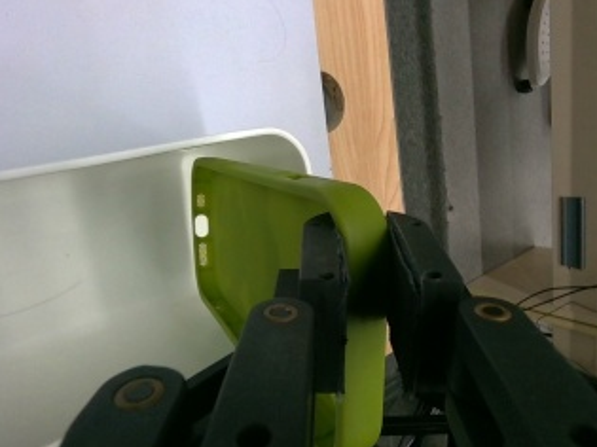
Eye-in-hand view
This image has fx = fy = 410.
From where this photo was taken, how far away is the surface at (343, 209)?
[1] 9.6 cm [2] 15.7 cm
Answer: 1
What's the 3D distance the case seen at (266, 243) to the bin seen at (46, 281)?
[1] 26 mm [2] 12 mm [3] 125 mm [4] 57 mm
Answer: 3
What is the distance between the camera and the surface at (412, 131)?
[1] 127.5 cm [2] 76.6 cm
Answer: 1
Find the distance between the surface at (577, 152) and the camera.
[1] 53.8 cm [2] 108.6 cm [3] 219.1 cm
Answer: 2
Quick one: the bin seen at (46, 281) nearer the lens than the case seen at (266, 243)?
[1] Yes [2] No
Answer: 2
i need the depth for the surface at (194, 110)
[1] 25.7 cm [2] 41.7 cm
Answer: 1
